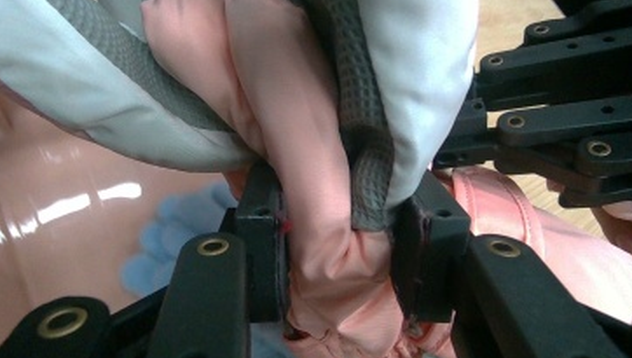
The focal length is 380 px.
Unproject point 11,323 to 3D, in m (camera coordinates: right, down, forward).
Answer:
(-0.130, 0.062, 0.156)

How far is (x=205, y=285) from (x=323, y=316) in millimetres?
46

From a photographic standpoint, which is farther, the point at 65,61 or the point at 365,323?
the point at 365,323

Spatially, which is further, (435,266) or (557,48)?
(557,48)

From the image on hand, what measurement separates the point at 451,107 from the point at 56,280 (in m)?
0.188

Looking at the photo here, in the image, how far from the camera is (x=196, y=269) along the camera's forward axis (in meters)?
0.065

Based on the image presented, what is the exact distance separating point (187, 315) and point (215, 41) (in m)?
0.051

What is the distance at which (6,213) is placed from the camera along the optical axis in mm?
172

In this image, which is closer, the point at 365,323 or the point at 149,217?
the point at 365,323

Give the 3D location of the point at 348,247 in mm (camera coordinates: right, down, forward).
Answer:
(7, 16, 88)

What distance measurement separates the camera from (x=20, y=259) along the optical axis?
6.59 inches

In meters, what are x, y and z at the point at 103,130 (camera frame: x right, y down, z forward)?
(-0.043, -0.010, 0.074)

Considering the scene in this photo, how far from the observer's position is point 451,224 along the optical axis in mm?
74

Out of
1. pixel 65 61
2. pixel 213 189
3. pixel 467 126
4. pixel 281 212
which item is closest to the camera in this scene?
pixel 65 61

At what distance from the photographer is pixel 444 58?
0.063m

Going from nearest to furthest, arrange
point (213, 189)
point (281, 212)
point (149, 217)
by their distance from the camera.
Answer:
point (281, 212), point (149, 217), point (213, 189)

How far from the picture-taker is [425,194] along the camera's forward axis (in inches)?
3.26

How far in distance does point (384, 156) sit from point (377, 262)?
0.089ft

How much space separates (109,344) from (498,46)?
500mm

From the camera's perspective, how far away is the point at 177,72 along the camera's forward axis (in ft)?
0.253

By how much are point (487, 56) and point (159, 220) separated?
0.569 ft

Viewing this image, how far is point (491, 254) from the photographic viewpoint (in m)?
0.069

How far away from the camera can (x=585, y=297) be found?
102mm
